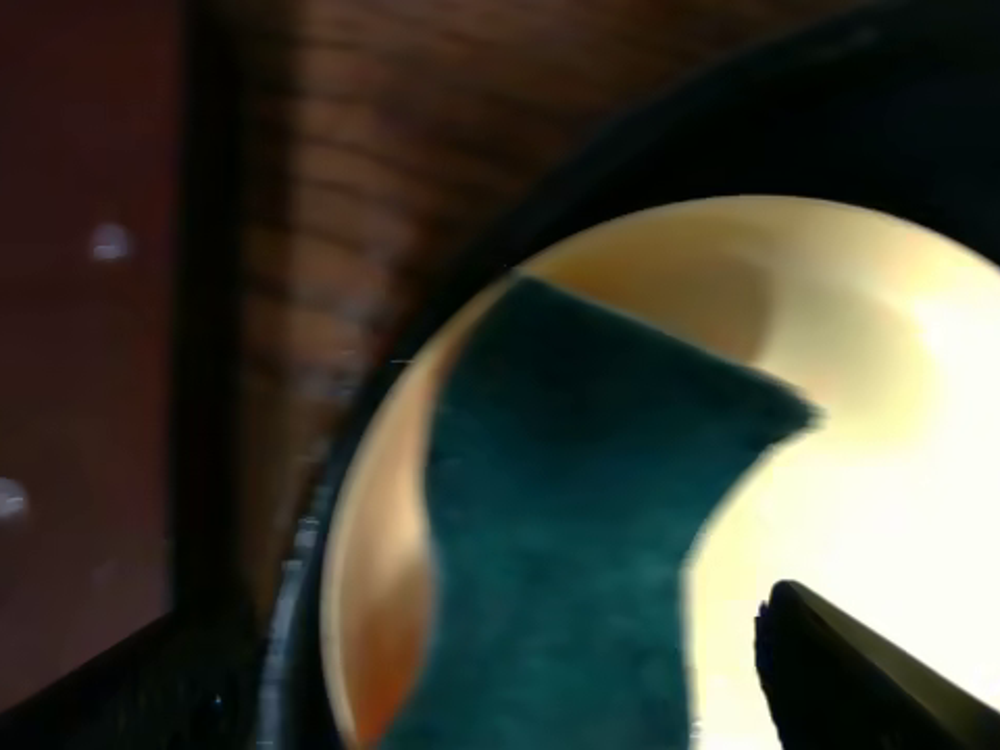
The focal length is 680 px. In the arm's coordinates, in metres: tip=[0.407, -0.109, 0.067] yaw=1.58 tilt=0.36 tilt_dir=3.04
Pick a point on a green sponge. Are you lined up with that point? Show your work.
Green sponge: pixel (601, 426)
Spot straight below the gripper: (495, 489)
Offset right in the image ≈ 0.025 m
Offset up in the image ≈ 0.016 m
Image right, in the arm's axes = (cos(yaw), sin(yaw)) = (cos(1.58), sin(1.58)) = (-0.009, 1.000)
Image up, in the arm's axes = (-sin(yaw), cos(yaw)) = (-1.000, -0.009)
Move = offset right × image right + offset up × image up = 0.025 × (-0.009, 1.000) + 0.016 × (-1.000, -0.009) = (-0.016, 0.025) m
New position = tip + move = (0.407, -0.109) + (-0.016, 0.025) = (0.391, -0.084) m
Distance to move = √((-0.016)² + 0.025²) = 0.030 m
Lined up (within 0.02 m)? 0.030 ≥ 0.02, so no
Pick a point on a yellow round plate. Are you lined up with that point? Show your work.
Yellow round plate: pixel (953, 509)
Spot straight below the gripper: (495, 489)
Offset right in the image ≈ 0.113 m
Offset up in the image ≈ -0.004 m
Image right, in the arm's axes = (cos(yaw), sin(yaw)) = (cos(1.58), sin(1.58)) = (-0.009, 1.000)
Image up, in the arm's axes = (-sin(yaw), cos(yaw)) = (-1.000, -0.009)
Move = offset right × image right + offset up × image up = 0.113 × (-0.009, 1.000) + (-0.004) × (-1.000, -0.009) = (0.003, 0.113) m
New position = tip + move = (0.407, -0.109) + (0.003, 0.113) = (0.410, 0.004) m
Distance to move = √(0.003² + 0.113²) = 0.113 m
Lined up (within 0.02 m)? 0.113 ≥ 0.02, so no
